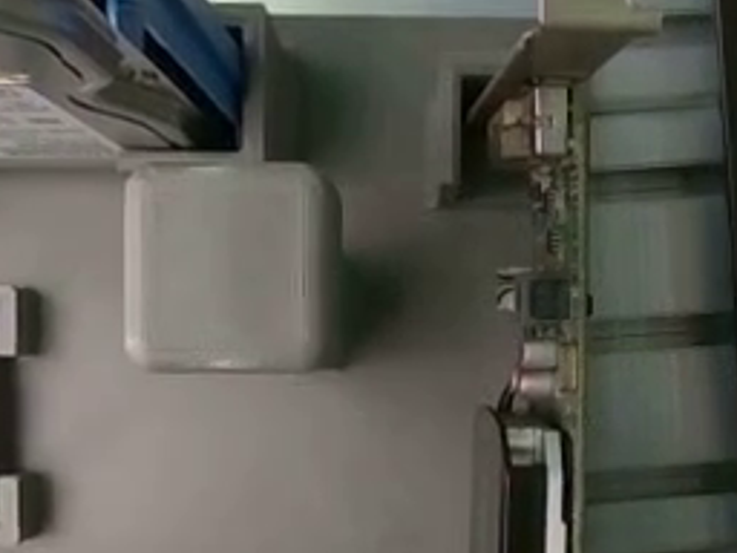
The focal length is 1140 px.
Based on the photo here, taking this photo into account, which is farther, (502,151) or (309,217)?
(502,151)

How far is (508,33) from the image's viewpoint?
0.980ft

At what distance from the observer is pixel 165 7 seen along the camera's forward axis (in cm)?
20.2

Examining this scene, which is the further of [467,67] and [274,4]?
[274,4]

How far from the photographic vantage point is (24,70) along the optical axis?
0.637 ft

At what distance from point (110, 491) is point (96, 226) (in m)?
0.069

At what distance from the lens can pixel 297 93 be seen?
29.9 centimetres

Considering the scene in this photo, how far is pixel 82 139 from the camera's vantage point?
0.253 meters

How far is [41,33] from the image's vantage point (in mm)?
176

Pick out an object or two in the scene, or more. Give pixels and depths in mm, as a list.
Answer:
- grey parts tray (297,534): 294 mm

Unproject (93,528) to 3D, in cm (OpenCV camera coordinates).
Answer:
(-7.2, 6.6, 29.8)

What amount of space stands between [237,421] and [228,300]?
0.144 m

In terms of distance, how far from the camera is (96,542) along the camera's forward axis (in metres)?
0.297

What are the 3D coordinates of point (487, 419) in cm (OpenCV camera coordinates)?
(2.5, 3.0, 23.8)

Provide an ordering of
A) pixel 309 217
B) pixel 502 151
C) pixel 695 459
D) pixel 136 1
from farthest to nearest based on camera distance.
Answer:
pixel 695 459 → pixel 502 151 → pixel 136 1 → pixel 309 217

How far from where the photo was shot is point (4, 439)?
300mm

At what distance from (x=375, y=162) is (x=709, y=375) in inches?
4.10

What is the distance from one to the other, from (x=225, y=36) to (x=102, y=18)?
0.223 ft
